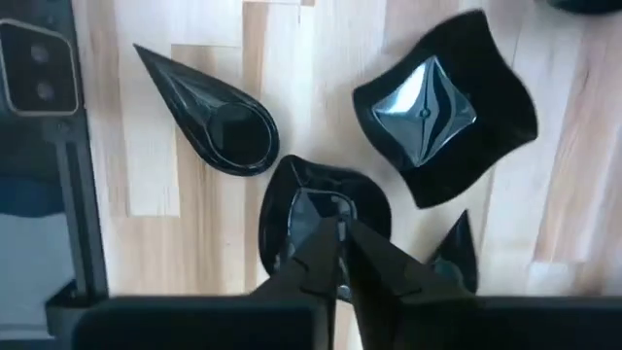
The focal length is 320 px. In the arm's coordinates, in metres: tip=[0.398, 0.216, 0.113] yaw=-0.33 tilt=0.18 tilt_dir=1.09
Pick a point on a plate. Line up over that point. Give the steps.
Plate: pixel (326, 208)
Going straight down, the gripper lands at: (326, 184)
Gap right in the image ≈ 0.000 m
Gap up in the image ≈ -0.015 m
Image right, in the arm's axes = (cos(yaw), sin(yaw)) = (cos(-0.33), sin(-0.33)) = (0.946, -0.324)
Image up, in the arm's axes = (-sin(yaw), cos(yaw)) = (0.324, 0.946)
Move = gap right × image right + gap up × image up = 0.000 × (0.946, -0.324) + (-0.015) × (0.324, 0.946) = (-0.005, -0.014) m
Target = tip + move = (0.398, 0.216) + (-0.005, -0.014) = (0.393, 0.202) m
Length of the move = √((-0.005)² + (-0.014)²) = 0.015 m
Lined up before moving (within 0.02 m)? 0.015 < 0.02, so yes
